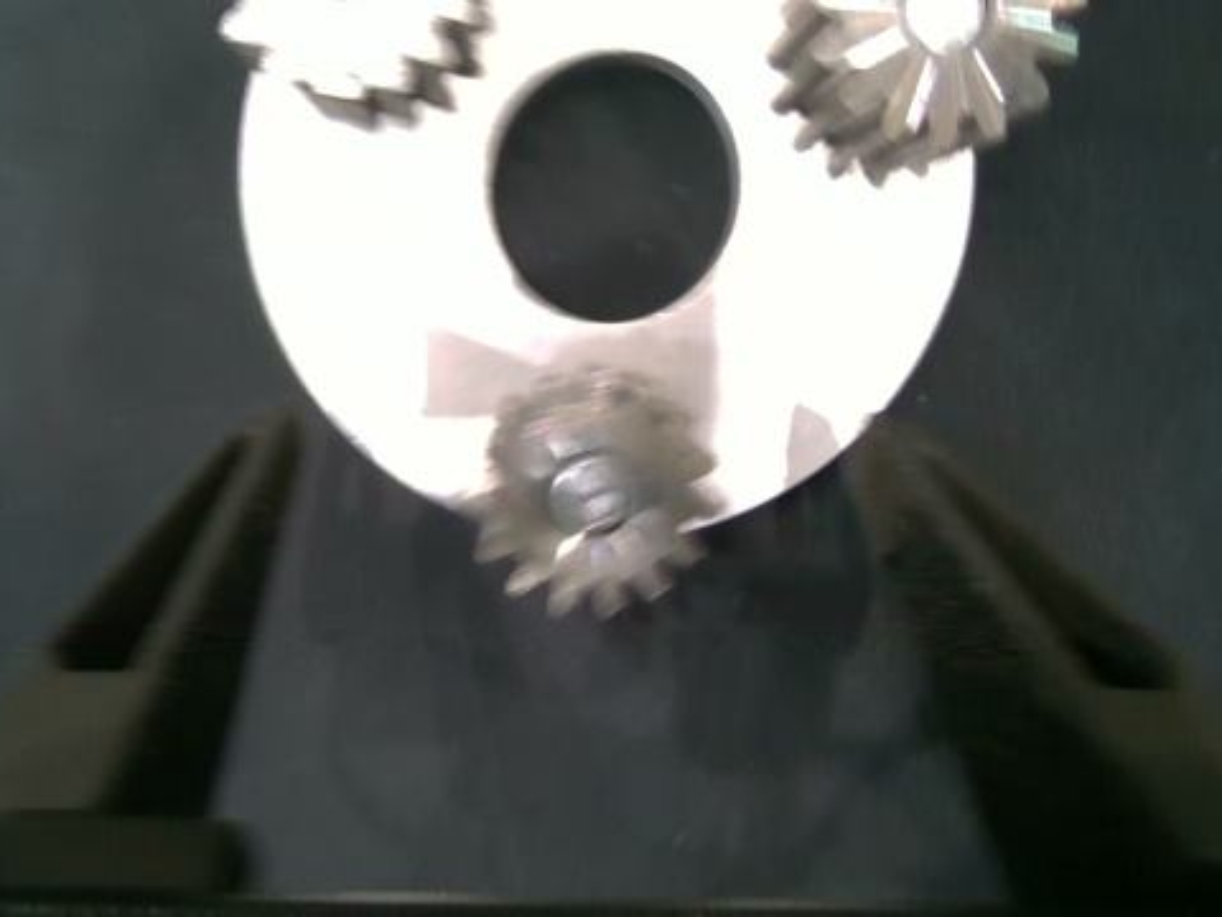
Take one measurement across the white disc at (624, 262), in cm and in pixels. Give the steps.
True size ≈ 13.4 cm
Opposite edges: (253, 262), (958, 262)
Size in pixels = 958 - 253 = 705 px
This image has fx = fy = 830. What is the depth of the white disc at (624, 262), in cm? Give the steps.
Depth = focal length × true size / size in pixels = 830 × 13.4 / 705 = 15.8 cm
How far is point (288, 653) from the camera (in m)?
0.179
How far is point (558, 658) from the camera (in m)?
0.179
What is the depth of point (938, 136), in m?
0.127
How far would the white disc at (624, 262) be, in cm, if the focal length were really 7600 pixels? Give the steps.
Depth = focal length × true size / size in pixels = 7600 × 13.4 / 705 = 144.5 cm
